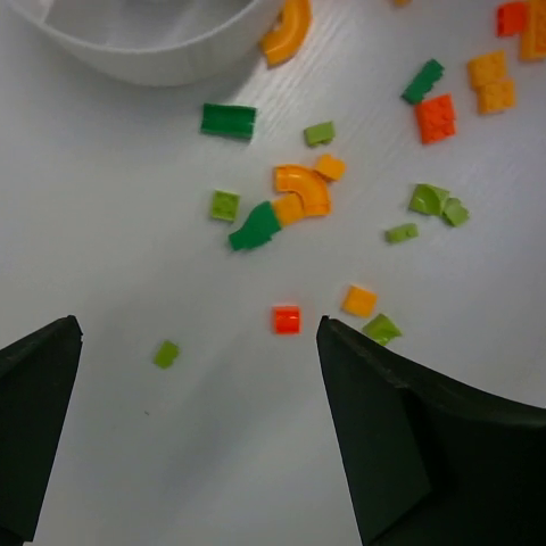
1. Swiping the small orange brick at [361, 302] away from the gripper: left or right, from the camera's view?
right
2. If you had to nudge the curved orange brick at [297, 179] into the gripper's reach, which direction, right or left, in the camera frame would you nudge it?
left
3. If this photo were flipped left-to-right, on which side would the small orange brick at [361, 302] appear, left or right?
left
